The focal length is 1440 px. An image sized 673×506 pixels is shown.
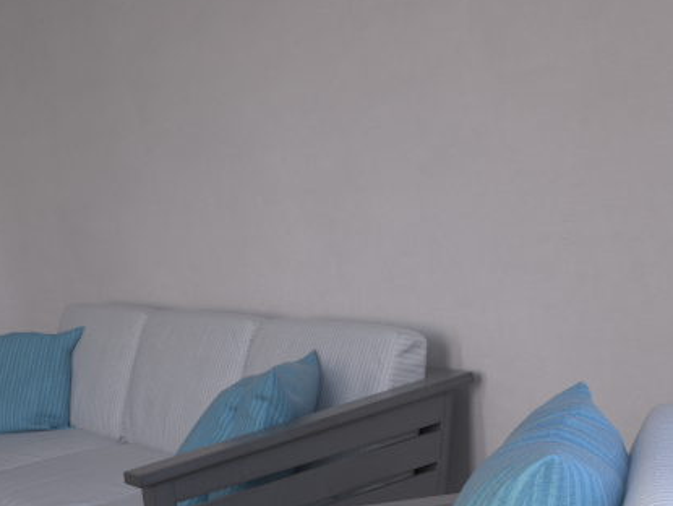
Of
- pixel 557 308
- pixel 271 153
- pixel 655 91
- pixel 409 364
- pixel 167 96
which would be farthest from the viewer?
pixel 167 96

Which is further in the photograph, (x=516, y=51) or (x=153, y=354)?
(x=153, y=354)

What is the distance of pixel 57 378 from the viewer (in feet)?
14.8

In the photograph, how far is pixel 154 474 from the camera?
275cm

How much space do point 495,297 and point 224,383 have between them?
2.98 ft

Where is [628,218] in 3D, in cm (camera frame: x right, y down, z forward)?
(55, -7, 271)

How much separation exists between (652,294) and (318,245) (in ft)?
3.99

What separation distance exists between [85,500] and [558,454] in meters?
2.19

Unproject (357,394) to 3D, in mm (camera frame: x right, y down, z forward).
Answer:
(47, 313, 3158)

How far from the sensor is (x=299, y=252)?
3.80m

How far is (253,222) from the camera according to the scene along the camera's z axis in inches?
157

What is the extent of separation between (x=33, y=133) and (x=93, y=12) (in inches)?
30.4

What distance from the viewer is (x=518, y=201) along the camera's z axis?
299 cm

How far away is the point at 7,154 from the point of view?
5.60 metres

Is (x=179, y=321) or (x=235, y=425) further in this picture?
(x=179, y=321)

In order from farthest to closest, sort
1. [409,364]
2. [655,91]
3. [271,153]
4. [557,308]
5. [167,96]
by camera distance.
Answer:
[167,96], [271,153], [409,364], [557,308], [655,91]

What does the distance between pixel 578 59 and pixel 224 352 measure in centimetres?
138

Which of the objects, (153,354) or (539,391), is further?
(153,354)

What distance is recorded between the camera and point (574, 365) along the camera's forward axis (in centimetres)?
290

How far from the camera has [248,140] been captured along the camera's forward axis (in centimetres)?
395

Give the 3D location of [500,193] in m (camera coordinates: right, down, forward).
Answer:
(0.35, -0.12, 3.04)

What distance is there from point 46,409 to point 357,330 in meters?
1.57

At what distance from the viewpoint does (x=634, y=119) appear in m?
2.67
